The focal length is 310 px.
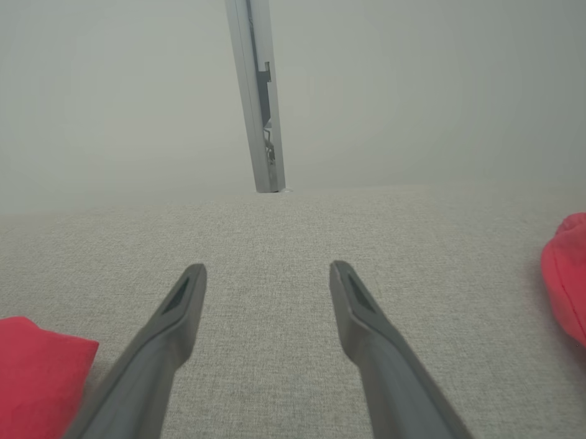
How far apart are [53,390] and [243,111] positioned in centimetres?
59.6

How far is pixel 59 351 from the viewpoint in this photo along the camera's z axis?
146 mm

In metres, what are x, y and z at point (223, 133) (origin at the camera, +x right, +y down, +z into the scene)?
(-0.151, -0.184, 0.663)

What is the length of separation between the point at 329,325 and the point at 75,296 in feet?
0.688

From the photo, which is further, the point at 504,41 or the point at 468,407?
the point at 504,41

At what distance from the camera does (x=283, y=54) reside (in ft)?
1.947

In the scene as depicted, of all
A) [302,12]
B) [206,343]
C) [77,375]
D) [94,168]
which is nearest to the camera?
[77,375]

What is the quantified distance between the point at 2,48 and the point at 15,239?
516 mm

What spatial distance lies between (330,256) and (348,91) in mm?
459

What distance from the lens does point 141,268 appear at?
0.263 m

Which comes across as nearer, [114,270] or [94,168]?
[114,270]

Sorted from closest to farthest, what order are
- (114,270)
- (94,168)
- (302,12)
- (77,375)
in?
(77,375)
(114,270)
(302,12)
(94,168)

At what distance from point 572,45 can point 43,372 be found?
824 mm

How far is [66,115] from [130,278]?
610 mm

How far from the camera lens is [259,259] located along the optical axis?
0.261 meters

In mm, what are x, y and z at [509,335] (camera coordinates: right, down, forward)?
(128, 69, 186)

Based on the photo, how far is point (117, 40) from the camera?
1.904 ft

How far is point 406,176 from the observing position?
692 millimetres

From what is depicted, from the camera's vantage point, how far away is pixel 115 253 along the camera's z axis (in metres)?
0.289

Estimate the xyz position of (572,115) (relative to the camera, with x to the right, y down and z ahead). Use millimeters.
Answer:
(520, -193, 615)

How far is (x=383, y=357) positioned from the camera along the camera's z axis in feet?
0.232

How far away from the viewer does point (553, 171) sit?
66.6 cm

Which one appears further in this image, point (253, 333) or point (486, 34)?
point (486, 34)
